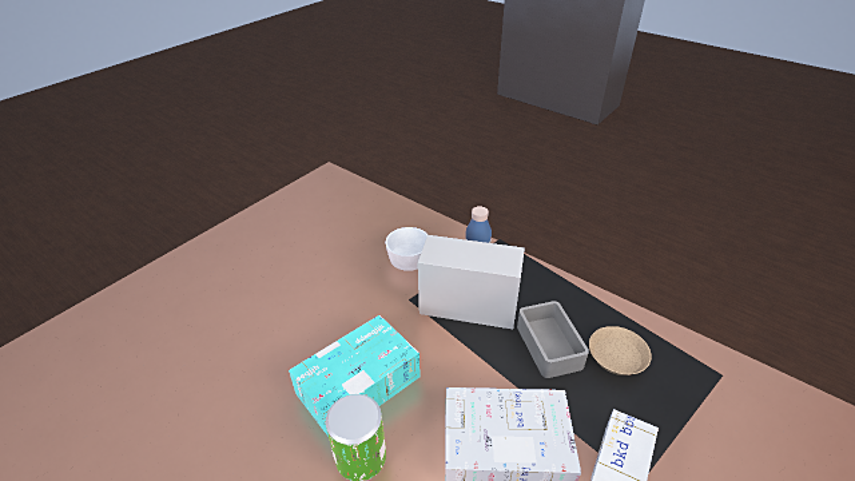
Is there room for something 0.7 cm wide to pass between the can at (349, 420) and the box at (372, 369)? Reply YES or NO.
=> YES
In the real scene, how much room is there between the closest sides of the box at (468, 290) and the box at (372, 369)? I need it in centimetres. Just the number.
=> 8.8
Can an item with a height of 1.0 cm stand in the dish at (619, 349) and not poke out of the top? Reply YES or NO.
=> YES
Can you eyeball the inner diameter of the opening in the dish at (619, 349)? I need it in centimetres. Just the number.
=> 9.7
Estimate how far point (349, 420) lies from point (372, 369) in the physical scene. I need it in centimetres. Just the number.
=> 12.2
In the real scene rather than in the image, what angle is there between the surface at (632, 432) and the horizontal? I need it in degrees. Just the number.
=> 0
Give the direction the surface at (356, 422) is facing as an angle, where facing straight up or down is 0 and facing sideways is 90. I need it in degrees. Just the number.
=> 0
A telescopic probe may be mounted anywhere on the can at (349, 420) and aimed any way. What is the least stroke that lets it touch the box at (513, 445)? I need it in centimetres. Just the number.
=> 8.6
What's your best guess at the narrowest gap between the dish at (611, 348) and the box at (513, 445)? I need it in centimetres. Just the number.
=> 10.0
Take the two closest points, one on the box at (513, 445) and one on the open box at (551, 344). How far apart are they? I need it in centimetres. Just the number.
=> 5.2
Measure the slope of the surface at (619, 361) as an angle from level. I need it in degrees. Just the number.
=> 0
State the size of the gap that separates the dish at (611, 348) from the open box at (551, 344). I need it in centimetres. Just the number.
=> 1.3
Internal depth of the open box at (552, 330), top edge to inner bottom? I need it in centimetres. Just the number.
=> 3.7
